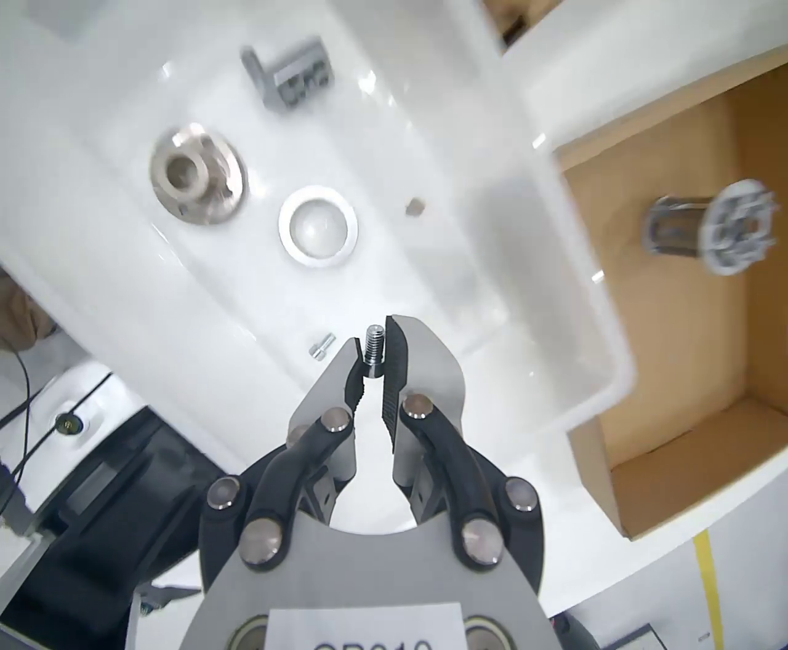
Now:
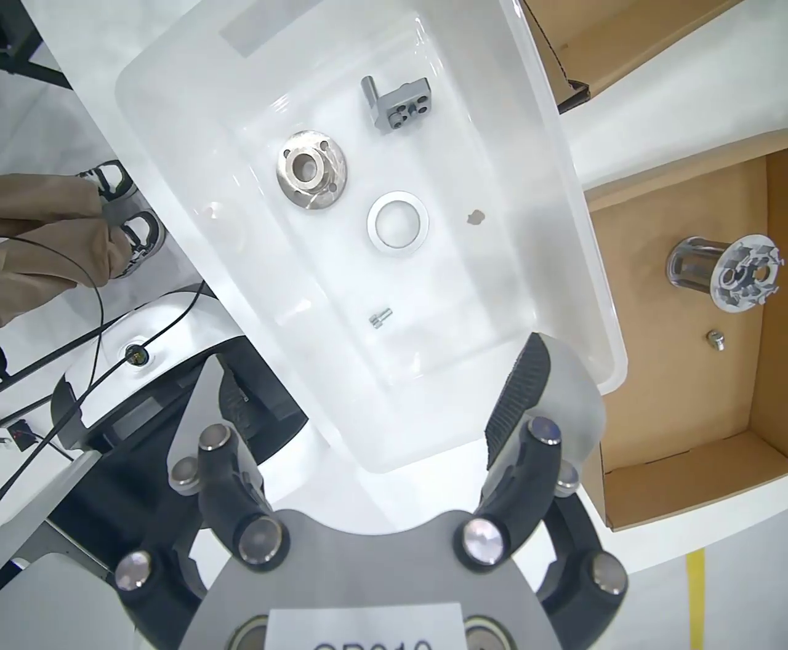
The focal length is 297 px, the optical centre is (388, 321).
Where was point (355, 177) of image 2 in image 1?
[255, 177]
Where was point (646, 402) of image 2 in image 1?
[641, 389]
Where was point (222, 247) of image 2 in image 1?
[68, 294]
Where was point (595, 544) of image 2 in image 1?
on the gripper
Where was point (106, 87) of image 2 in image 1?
out of view
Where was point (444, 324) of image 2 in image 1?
hidden
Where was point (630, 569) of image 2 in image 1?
[648, 562]
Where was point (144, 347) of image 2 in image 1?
[73, 413]
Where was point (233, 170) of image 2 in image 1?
[98, 191]
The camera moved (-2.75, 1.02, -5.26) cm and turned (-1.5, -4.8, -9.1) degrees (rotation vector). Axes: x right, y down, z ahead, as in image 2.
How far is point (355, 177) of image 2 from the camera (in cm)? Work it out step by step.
In image 1: (255, 177)
Lens distortion: small
Without the rotation = (255, 177) rotated by (1.5, 4.8, 9.1) degrees = (306, 155)
Disparity in x = 306 - 355 = -49 px
Pixels from centre = 306 - 388 = -82 px
Depth = (focal length · move right - pixels from centre · move ahead) / disparity = (297 · (-2.75) - (-82) · (-5.26)) / (-49) = (-816.75 - 431.32) / (-49) = -1248.07 / (-49) = 25.5 cm
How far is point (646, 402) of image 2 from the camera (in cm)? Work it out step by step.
In image 1: (641, 389)
Lens distortion: too large to triangulate
Depth by eye ≈ 30.8 cm
